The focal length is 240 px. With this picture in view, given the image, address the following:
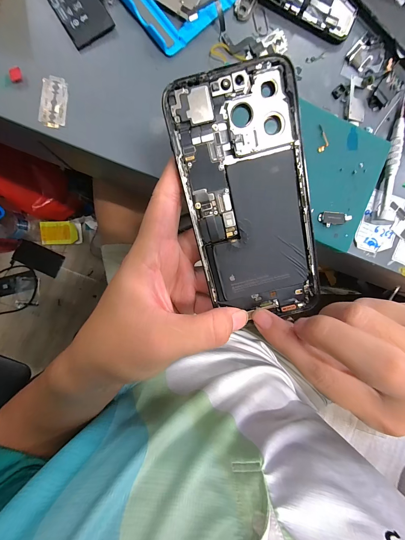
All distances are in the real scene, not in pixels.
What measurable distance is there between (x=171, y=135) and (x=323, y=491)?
305 millimetres

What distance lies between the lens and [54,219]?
0.821 metres

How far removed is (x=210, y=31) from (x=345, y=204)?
0.197m

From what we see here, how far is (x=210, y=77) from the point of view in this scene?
0.136 meters

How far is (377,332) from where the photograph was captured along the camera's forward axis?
0.137m

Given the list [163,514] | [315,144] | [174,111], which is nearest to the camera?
[174,111]

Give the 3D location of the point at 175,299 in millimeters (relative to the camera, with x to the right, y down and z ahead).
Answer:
(-21, 23, 192)

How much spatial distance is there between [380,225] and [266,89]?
0.586 ft

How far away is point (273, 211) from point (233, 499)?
0.714 feet

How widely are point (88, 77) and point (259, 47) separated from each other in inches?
6.04

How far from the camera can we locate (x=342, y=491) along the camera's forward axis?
222 millimetres

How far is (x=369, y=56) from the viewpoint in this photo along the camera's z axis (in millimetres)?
230

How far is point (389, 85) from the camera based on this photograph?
0.230 meters

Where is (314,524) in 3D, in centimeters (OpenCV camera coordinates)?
(8.6, 19.5, 18.6)

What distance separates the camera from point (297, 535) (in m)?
0.175

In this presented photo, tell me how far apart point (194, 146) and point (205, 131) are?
1.1 centimetres

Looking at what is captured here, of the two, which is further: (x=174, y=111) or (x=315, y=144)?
(x=315, y=144)

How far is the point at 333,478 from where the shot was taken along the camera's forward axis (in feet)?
0.765

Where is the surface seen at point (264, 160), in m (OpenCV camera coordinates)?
(0.038, -0.068, 0.151)

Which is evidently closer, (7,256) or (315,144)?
(315,144)

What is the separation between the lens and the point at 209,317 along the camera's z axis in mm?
152

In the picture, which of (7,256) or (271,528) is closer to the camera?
(271,528)

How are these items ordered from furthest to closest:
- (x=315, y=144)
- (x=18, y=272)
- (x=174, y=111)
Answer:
1. (x=18, y=272)
2. (x=315, y=144)
3. (x=174, y=111)
